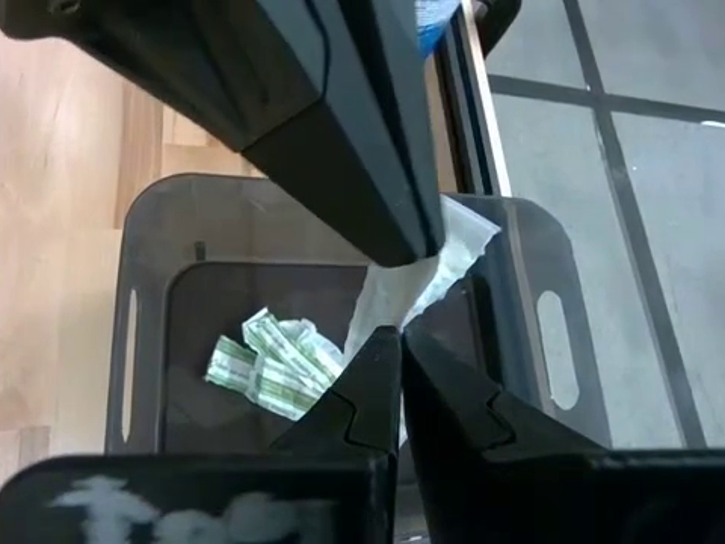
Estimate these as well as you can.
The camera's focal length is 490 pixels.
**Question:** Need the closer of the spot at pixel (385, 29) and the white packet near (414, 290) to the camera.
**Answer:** spot at pixel (385, 29)

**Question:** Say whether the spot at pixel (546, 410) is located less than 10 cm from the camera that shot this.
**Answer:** No

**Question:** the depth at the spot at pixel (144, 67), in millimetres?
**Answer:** 89

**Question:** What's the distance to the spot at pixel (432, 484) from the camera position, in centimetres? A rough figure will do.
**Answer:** 8

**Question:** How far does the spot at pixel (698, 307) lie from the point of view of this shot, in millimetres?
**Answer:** 1535

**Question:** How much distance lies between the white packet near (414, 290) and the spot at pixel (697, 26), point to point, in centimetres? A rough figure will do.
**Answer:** 259

